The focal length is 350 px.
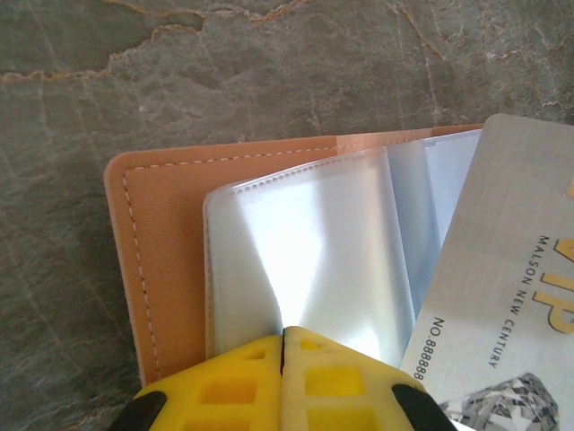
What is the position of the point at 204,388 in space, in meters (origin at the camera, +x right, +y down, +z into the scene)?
(-0.015, 0.032, 0.066)

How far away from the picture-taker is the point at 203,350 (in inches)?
3.23

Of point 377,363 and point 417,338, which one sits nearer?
point 377,363

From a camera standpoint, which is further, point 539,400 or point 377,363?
point 539,400

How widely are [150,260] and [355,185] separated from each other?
0.058m

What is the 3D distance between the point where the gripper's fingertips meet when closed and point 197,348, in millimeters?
25

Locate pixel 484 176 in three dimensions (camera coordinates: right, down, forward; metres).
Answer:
(0.053, -0.010, 0.092)

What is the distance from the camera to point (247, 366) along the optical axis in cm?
7.1

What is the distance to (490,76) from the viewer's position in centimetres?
13.7

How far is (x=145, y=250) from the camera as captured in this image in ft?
0.244

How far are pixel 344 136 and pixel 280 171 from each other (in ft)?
0.093

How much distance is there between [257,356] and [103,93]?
0.220ft

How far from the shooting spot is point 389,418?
5.4cm

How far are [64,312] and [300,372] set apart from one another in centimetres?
5.2

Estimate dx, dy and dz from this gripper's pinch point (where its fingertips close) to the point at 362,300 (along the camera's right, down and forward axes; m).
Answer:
(0.022, -0.010, 0.009)

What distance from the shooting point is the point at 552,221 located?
8.6cm

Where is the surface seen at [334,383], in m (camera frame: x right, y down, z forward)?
(0.011, 0.034, 0.072)

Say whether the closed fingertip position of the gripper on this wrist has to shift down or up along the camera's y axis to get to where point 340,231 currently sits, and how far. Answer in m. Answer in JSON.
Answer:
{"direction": "up", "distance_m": 0.031}

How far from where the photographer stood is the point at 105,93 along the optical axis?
0.078 m

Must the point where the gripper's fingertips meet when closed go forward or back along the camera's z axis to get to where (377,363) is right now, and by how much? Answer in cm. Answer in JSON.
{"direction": "back", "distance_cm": 2.3}

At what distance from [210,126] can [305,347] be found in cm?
5.8

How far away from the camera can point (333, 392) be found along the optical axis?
7.2cm

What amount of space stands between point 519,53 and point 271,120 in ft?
0.395

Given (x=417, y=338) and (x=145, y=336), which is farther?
(x=417, y=338)

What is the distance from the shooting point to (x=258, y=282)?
85mm
